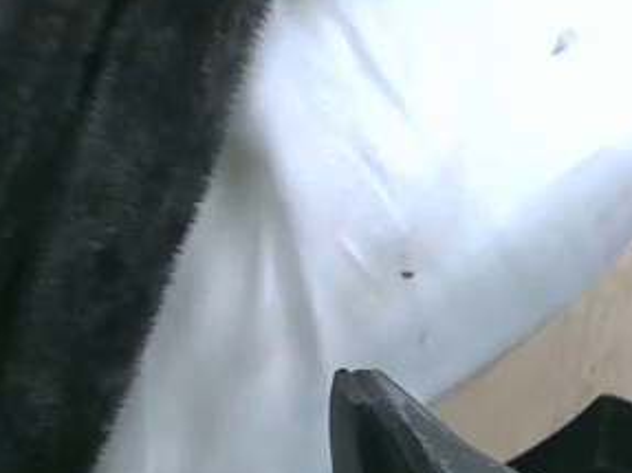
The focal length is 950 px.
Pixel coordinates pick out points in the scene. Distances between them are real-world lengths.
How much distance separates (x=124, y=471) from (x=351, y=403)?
0.243ft

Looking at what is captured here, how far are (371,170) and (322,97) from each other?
0.017 metres

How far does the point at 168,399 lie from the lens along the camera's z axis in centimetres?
18.4

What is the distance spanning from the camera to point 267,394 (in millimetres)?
188

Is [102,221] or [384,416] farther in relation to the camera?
[102,221]

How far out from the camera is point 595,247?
207 mm

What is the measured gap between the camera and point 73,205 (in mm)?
168

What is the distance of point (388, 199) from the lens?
18.5cm

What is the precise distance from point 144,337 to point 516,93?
0.088m

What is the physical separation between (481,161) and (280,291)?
47mm

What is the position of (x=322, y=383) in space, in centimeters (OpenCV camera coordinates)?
(0.1, 2.9, 19.0)

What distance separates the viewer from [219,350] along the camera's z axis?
0.607 ft

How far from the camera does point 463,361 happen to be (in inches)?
8.06

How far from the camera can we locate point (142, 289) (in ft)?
0.560

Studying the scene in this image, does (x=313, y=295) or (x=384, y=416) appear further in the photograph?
(x=313, y=295)

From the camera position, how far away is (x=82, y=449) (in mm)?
170

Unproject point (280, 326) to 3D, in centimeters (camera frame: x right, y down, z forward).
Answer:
(-0.7, 1.8, 18.6)

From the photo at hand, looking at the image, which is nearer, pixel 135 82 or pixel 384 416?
pixel 384 416

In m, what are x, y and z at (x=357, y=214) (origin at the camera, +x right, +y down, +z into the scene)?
(0.007, -0.004, 0.184)

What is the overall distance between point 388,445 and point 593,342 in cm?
31.6

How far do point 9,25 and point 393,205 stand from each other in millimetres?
79
